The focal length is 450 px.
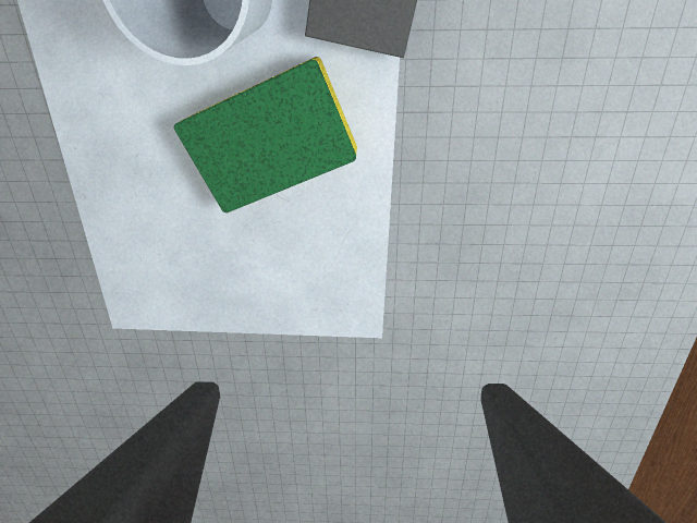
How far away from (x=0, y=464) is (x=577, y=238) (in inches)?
26.65

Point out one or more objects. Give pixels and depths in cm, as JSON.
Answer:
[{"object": "sponge", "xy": [269, 136], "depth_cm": 30.2}]

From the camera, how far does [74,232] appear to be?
1.249 feet

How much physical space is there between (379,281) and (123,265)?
22.4 centimetres

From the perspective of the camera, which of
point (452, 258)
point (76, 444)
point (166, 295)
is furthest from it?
point (76, 444)

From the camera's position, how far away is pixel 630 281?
382mm

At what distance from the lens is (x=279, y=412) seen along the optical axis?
47.2cm

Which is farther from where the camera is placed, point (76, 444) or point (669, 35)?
point (76, 444)

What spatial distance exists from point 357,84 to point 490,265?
18.4 cm

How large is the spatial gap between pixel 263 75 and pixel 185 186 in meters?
0.11

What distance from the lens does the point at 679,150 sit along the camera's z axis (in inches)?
12.94

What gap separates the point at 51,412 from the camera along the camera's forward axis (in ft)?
1.59

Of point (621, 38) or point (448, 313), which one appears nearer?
point (621, 38)

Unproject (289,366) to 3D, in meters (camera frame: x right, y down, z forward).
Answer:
(-0.059, 0.104, 0.442)

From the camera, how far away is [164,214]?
366 millimetres

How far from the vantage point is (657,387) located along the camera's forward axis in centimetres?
43.5

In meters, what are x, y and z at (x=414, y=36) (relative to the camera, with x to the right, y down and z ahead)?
(0.044, -0.151, 0.300)

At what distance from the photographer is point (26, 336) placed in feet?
1.43
